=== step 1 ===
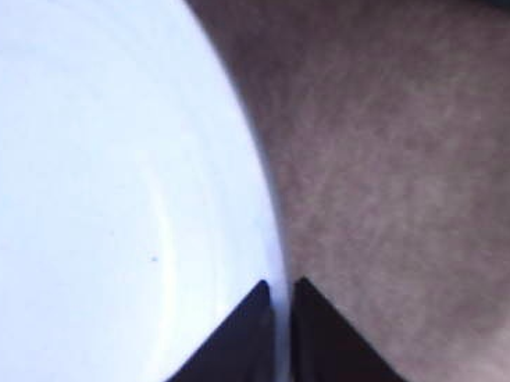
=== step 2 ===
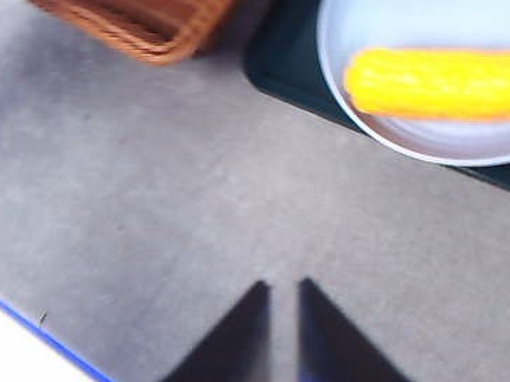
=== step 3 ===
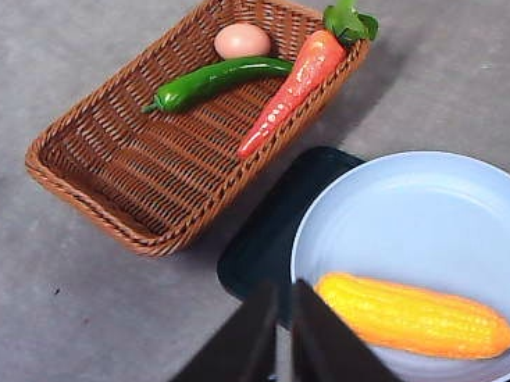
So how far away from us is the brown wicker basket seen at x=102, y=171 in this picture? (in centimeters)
The brown wicker basket seen at x=102, y=171 sits about 60.0 centimeters away.
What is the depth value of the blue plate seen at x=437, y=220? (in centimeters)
Roughly 50.3 centimeters.
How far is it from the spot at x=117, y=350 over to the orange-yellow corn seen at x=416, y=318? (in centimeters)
~23.0 centimeters
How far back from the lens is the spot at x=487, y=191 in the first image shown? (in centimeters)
Looks like 18.2 centimeters.
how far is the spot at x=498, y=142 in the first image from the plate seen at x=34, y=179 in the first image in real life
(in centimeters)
13.2 centimeters
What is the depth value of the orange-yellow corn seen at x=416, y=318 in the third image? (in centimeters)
About 41.8 centimeters.
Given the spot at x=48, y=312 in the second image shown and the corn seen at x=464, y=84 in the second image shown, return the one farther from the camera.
It would be the spot at x=48, y=312 in the second image shown.
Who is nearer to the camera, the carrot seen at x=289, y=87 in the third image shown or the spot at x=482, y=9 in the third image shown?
The carrot seen at x=289, y=87 in the third image shown sits closer.
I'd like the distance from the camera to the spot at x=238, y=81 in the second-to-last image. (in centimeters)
Approximately 46.5 centimeters.
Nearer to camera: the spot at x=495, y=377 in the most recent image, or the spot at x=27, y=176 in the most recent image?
Should be the spot at x=495, y=377 in the most recent image.
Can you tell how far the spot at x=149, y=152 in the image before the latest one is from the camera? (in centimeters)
I'd say 47.5 centimeters.
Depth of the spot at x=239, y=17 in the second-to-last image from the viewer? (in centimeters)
48.0 centimeters from the camera.
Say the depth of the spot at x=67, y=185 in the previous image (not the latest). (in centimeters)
The camera is 49.3 centimeters from the spot at x=67, y=185 in the previous image (not the latest).
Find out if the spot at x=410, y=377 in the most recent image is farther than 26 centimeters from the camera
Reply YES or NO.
YES
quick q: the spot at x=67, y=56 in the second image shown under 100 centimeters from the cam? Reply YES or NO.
YES
